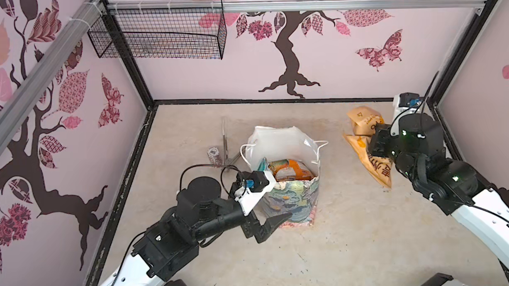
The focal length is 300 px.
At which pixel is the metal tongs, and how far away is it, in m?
(224, 139), 1.095 m
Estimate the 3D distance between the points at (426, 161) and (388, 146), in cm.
11.5
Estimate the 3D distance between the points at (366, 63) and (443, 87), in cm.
32.8
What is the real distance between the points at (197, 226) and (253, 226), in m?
0.112
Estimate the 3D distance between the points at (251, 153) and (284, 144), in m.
0.114
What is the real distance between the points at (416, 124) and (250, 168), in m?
0.404
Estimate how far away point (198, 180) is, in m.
0.530
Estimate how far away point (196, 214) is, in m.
0.505
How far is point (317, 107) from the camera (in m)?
1.228
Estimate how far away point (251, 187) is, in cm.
54.7
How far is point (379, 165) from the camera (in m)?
0.699
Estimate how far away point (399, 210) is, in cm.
93.9
